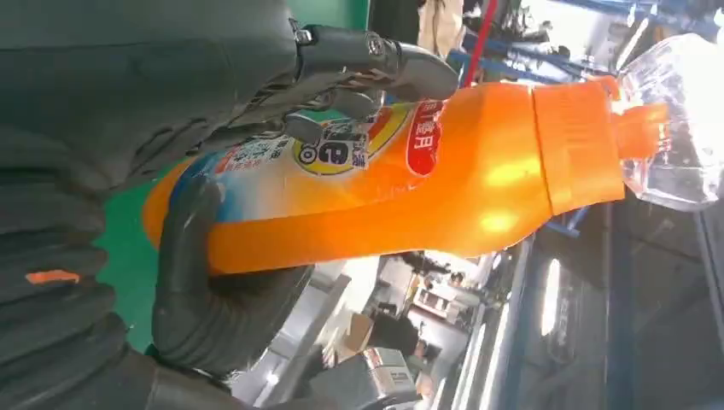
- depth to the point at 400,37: 89.8 cm
